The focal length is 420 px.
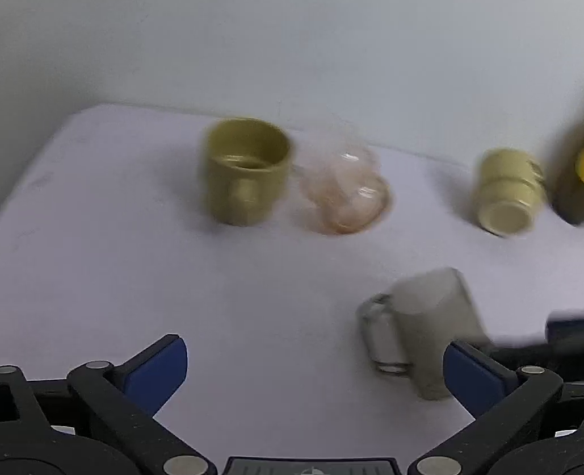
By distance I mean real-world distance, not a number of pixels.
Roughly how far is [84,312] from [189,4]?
31.4 cm

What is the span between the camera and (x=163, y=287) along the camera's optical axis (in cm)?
31.8

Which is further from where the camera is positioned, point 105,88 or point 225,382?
point 105,88

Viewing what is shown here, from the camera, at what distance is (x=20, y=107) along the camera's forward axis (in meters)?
0.456

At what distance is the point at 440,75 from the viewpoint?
0.437m

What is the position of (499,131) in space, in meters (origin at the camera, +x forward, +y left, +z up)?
(0.487, -0.266, 0.137)

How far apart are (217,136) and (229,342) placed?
17.5cm

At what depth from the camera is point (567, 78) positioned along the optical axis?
42.3 cm

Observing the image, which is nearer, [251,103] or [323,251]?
[323,251]

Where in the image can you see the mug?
[426, 328]

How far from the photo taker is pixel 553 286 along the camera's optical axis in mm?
402

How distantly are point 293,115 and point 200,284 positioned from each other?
0.246m

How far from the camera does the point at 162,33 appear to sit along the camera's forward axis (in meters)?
0.404

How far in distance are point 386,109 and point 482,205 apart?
6.16 inches

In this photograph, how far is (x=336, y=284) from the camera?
0.344 m

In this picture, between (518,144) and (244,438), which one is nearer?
(244,438)

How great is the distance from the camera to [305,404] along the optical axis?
27.5cm

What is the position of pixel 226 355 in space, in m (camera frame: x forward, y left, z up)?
(0.290, 0.047, -0.083)
